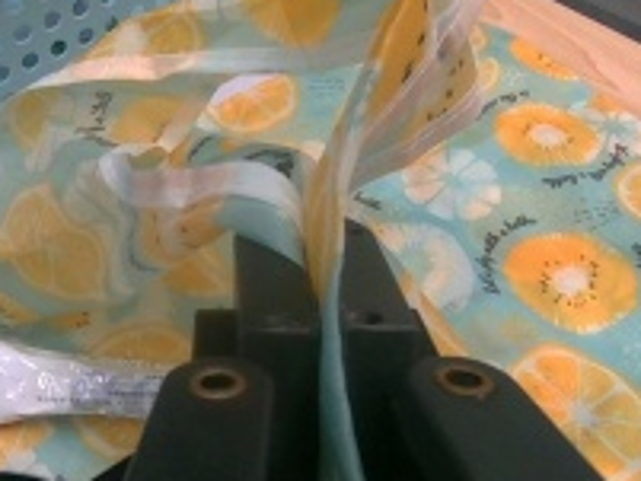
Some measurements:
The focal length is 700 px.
The small white sachet @ x=39, y=390 sits 0.225 m from the camera.
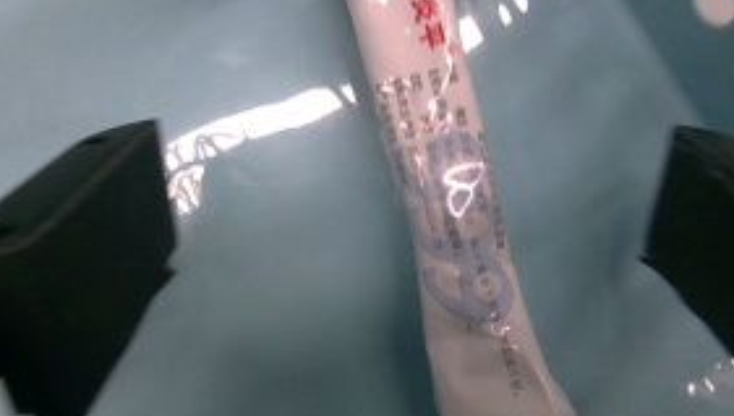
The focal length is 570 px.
The white tube @ x=447, y=192 sits 0.092 m from the camera.
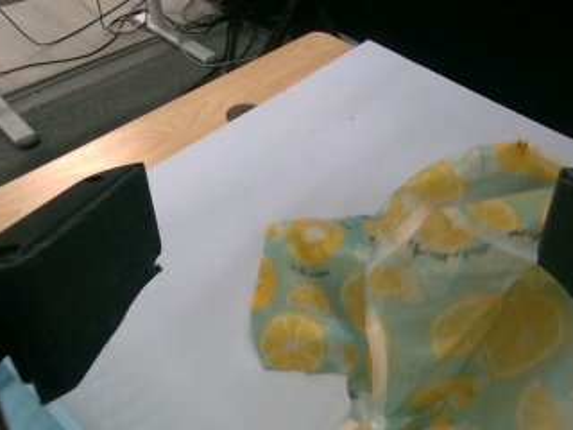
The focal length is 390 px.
The surface at x=308, y=58 sits 0.600 m from the camera.
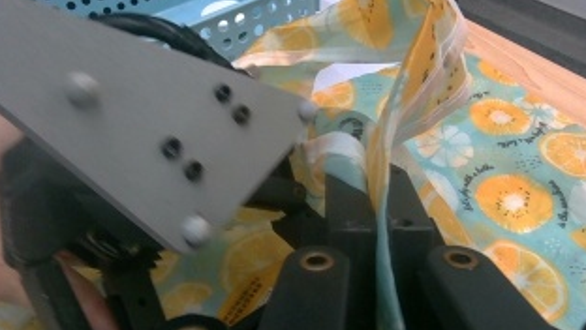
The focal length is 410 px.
The bag @ x=530, y=180 sits 0.263 m from the camera.
